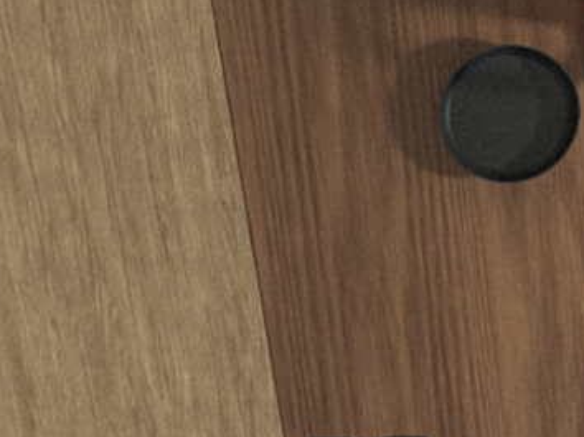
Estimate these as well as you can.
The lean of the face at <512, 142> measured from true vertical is 90°.
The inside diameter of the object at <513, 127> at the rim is 69 mm.
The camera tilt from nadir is 14°.
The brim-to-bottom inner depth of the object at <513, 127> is 9 mm.
